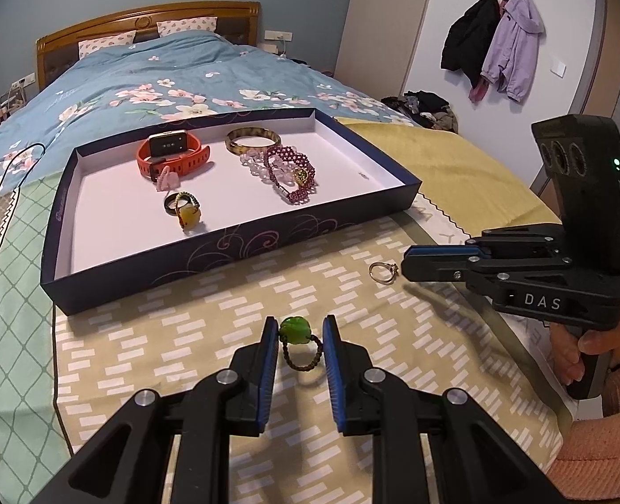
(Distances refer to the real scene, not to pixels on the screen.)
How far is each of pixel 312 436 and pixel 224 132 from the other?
299 mm

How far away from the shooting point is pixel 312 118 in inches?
12.98

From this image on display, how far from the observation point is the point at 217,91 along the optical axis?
2.331 ft

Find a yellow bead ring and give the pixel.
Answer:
(188, 217)

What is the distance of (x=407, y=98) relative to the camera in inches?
58.55

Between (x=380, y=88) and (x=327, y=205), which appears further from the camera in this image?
(x=380, y=88)

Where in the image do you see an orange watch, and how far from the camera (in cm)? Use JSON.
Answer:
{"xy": [172, 153], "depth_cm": 24.3}

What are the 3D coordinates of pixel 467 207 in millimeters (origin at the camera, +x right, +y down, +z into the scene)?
(188, -53, 285)

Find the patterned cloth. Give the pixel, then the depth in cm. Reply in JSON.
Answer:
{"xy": [208, 323], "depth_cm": 13.8}

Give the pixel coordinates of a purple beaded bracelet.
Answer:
(292, 175)

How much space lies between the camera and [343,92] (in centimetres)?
90.5

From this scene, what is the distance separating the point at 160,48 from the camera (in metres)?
1.159

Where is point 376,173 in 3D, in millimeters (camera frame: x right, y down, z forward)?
(71, -83, 274)

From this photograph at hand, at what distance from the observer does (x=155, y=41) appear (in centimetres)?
118.0

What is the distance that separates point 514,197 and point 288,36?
239.0 cm

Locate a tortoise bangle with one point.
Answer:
[254, 141]

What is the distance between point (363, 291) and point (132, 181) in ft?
0.720

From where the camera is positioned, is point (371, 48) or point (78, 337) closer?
point (78, 337)

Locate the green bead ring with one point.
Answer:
(295,332)

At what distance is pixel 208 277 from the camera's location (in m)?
0.158

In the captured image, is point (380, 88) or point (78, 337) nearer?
point (78, 337)

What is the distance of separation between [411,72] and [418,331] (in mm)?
2111

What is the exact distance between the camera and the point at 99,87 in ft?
1.818
